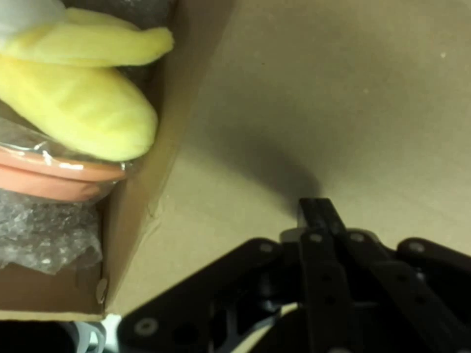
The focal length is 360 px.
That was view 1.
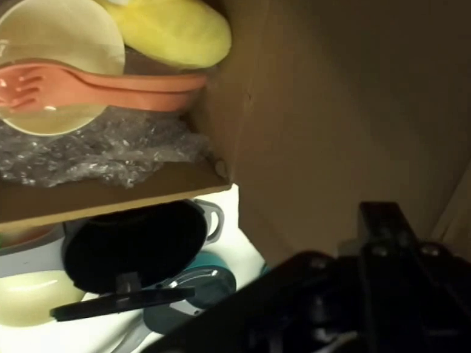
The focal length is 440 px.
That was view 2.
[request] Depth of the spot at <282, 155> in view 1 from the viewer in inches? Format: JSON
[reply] {"result_in": 6.6}
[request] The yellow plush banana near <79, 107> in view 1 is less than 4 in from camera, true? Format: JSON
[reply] {"result": false}
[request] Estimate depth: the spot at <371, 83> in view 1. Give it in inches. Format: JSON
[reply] {"result_in": 5.9}
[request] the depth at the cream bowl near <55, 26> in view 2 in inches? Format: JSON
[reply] {"result_in": 10.1}
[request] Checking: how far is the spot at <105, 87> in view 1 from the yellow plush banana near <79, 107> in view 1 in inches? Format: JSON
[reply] {"result_in": 0.6}
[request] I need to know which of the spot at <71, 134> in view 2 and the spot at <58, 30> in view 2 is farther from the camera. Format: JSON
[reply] {"result": "spot at <71, 134> in view 2"}
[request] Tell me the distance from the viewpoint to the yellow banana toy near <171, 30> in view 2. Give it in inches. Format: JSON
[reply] {"result_in": 11.1}
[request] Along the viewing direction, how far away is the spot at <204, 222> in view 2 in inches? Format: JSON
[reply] {"result_in": 15.3}
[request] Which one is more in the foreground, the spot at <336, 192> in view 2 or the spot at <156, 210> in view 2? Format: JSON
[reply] {"result": "spot at <336, 192> in view 2"}
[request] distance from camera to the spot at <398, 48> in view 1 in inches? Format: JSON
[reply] {"result_in": 5.6}
